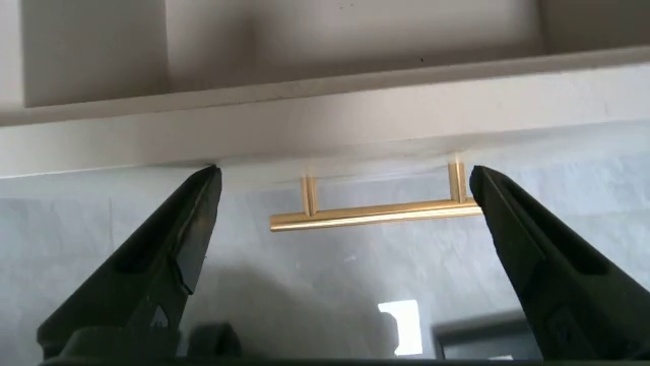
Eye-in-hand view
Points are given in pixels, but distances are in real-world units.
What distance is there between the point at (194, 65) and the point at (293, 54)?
approx. 8.9 centimetres
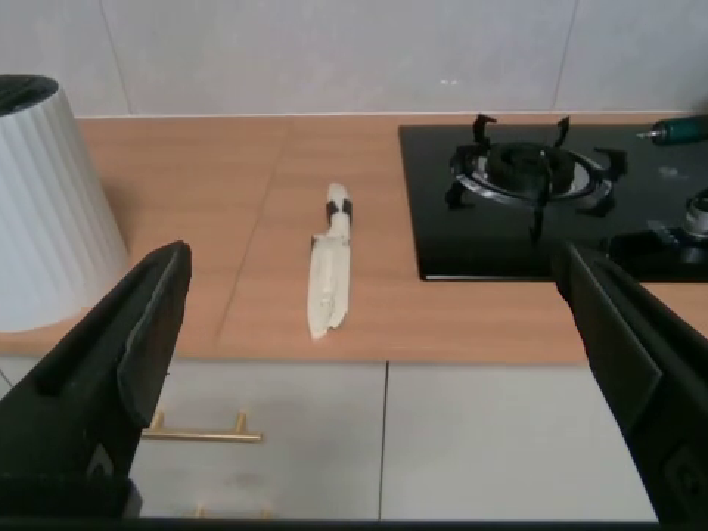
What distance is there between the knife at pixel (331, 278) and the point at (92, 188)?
approx. 24.9 centimetres
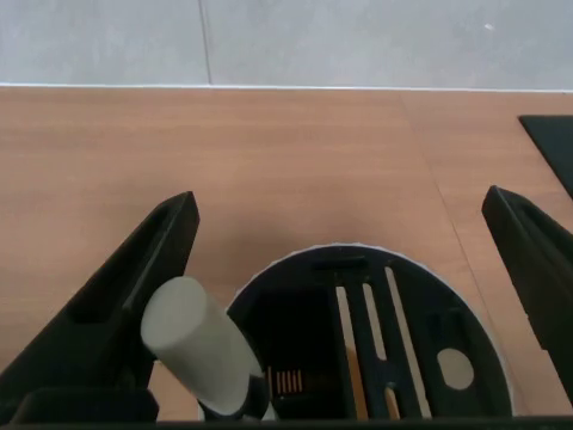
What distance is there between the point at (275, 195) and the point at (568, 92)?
approx. 61.3 centimetres
